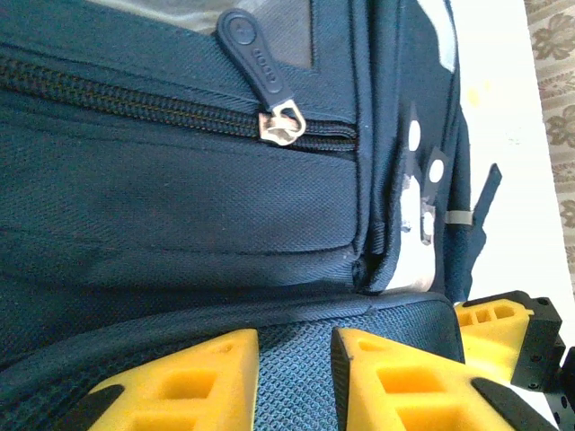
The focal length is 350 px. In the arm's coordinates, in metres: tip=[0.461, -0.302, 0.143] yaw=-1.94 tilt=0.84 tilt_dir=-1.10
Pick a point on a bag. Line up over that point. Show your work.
Bag: pixel (174, 183)
Where the gripper would land: (278, 338)
Gap right in the image: about -0.028 m
Gap up in the image: about 0.044 m
Image right, in the arm's axes = (cos(yaw), sin(yaw)) = (cos(-1.94), sin(-1.94)) = (-0.361, -0.933)
Image up, in the arm's axes = (-sin(yaw), cos(yaw)) = (0.933, -0.361)
Move = gap right * image right + gap up * image up = -0.028 * (-0.361, -0.933) + 0.044 * (0.933, -0.361) = (0.051, 0.010) m
Goal = tip + move = (0.461, -0.302) + (0.051, 0.010) = (0.512, -0.292) m
Distance to move = sqrt(0.051^2 + 0.010^2) = 0.052 m
Lined up before the move (within 0.02 m)? 0.052 >= 0.02, so no
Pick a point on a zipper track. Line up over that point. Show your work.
Zipper track: pixel (21, 76)
Where the gripper would land: (278, 338)
Gap right in the image: about -0.064 m
Gap up in the image: about 0.063 m
Image right, in the arm's axes = (cos(yaw), sin(yaw)) = (cos(-1.94), sin(-1.94)) = (-0.361, -0.933)
Image up, in the arm's axes = (-sin(yaw), cos(yaw)) = (0.933, -0.361)
Move = gap right * image right + gap up * image up = -0.064 * (-0.361, -0.933) + 0.063 * (0.933, -0.361) = (0.082, 0.037) m
Goal = tip + move = (0.461, -0.302) + (0.082, 0.037) = (0.543, -0.265) m
Distance to move = sqrt(0.082^2 + 0.037^2) = 0.090 m
Lined up before the move (within 0.02 m)? 0.090 >= 0.02, so no
